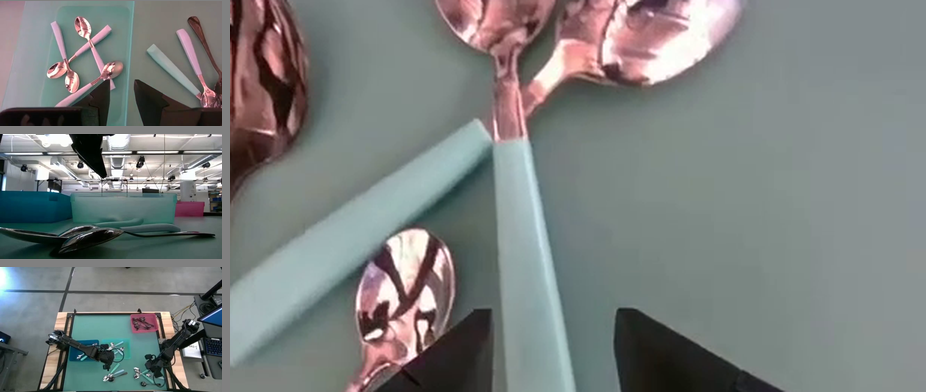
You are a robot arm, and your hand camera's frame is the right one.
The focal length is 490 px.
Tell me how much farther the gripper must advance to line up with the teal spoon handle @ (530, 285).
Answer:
About 2.8 centimeters, forward only.
